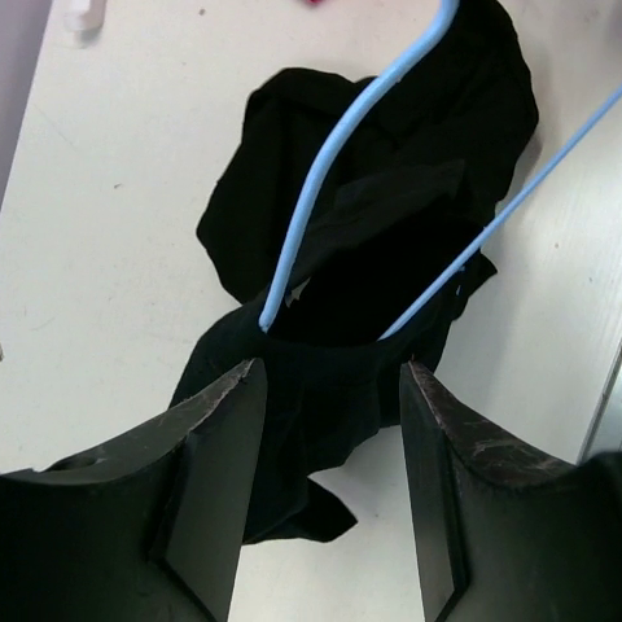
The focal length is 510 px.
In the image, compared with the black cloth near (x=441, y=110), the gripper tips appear lower.
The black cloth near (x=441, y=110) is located 355 millimeters from the end effector's fingertips.
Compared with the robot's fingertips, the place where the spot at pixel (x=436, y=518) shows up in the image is lower.
